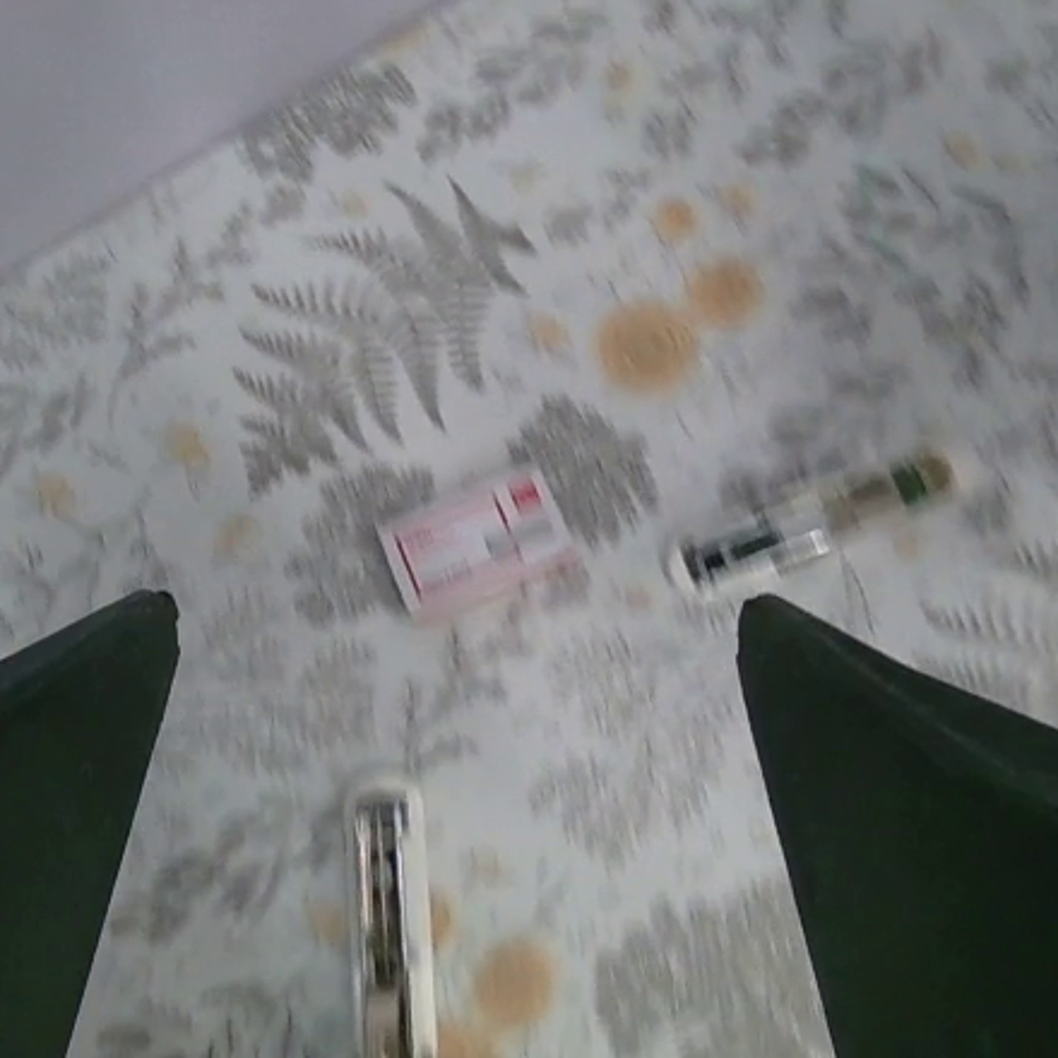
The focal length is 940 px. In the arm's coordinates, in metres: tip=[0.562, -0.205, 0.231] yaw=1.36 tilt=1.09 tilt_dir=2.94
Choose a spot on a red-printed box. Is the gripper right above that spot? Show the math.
Red-printed box: pixel (472, 547)
Going straight down, the gripper lands at: (472, 663)
Offset right in the image ≈ 0.001 m
Offset up in the image ≈ 0.044 m
Image right, in the arm's axes = (cos(yaw), sin(yaw)) = (cos(1.36), sin(1.36)) = (0.209, 0.978)
Image up, in the arm's axes = (-sin(yaw), cos(yaw)) = (-0.978, 0.209)
Move = offset right × image right + offset up × image up = 0.001 × (0.209, 0.978) + 0.044 × (-0.978, 0.209) = (-0.043, 0.010) m
Target = tip + move = (0.562, -0.205) + (-0.043, 0.010) = (0.519, -0.195) m
Distance to move = √((-0.043)² + 0.010²) = 0.044 m
Lined up (within 0.02 m)? 0.044 ≥ 0.02, so no
